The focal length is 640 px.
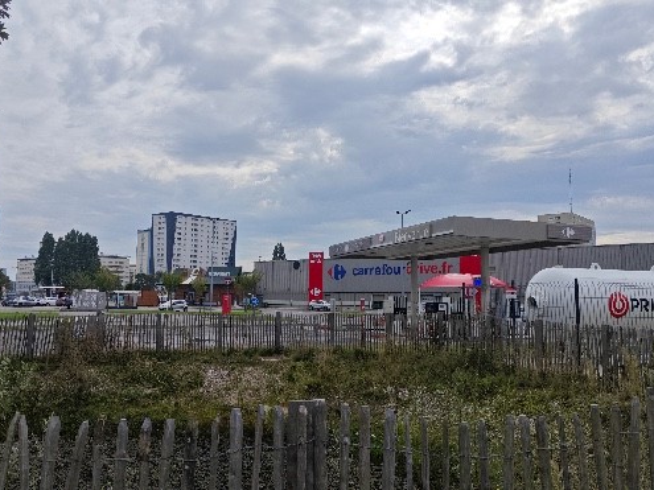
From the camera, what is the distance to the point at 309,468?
177 inches

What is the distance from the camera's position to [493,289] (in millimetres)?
39948

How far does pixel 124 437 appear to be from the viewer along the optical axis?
13.9 ft

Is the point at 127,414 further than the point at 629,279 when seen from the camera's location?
No

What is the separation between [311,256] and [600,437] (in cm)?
3042

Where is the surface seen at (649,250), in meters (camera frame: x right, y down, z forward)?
(24.54, 0.40, 48.82)

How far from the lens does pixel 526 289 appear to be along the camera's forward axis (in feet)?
72.4

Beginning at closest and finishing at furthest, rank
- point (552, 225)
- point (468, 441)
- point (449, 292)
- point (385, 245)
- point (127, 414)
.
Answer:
point (468, 441)
point (127, 414)
point (552, 225)
point (385, 245)
point (449, 292)

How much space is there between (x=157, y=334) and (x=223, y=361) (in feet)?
7.61

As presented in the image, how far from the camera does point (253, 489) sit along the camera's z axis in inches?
176

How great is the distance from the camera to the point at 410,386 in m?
13.5

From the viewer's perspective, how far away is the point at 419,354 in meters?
17.0

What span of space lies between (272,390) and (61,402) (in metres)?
4.17

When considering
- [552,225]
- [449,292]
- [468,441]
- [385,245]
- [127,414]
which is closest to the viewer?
[468,441]

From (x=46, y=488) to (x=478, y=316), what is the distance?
533 inches

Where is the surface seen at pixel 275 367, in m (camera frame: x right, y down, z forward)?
(-1.32, 3.15, 16.55)

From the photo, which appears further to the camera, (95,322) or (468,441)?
(95,322)

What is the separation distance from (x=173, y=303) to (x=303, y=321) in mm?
53807

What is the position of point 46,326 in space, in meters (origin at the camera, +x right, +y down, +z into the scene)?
(-7.54, 2.20, 17.45)

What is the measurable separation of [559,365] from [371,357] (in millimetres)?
5685

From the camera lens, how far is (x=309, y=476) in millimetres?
4494

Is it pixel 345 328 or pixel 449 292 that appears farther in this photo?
pixel 449 292

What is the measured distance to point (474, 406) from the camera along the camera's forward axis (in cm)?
1110
